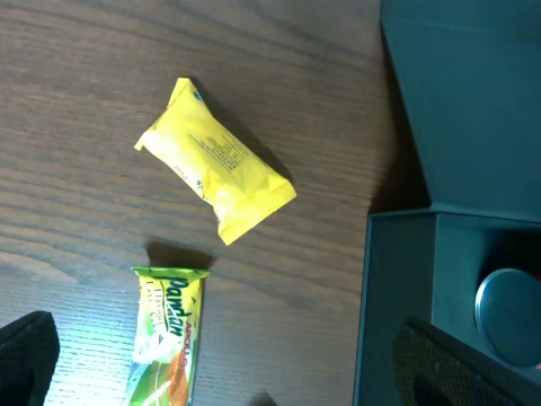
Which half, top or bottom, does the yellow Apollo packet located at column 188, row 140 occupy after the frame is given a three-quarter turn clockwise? bottom
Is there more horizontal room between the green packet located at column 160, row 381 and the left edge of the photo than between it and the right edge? no
